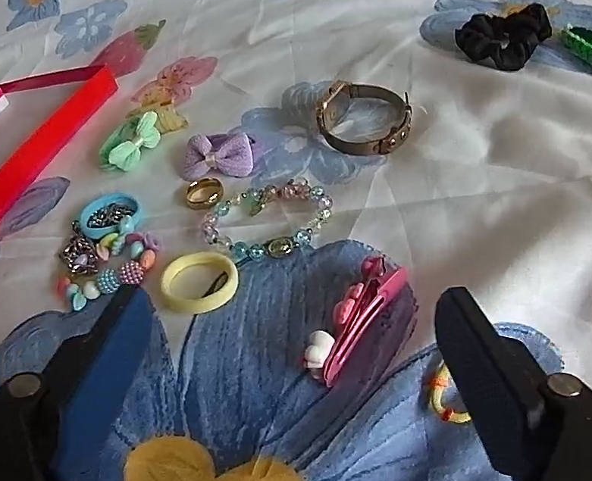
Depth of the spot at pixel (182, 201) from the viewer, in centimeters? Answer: 27.3
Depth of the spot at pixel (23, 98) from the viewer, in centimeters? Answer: 46.8
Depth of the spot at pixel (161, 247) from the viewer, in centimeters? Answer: 24.2
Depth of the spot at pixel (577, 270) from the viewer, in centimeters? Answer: 16.7
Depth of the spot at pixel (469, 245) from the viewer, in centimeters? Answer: 19.8
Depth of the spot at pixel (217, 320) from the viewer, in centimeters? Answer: 19.7
